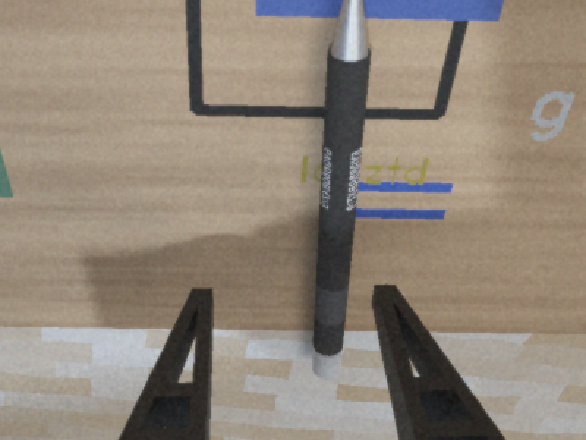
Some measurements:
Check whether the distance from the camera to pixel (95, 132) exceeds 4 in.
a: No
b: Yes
b
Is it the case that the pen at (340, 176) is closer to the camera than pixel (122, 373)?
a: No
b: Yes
b
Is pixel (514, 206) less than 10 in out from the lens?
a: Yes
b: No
a
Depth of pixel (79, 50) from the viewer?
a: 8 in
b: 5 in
b
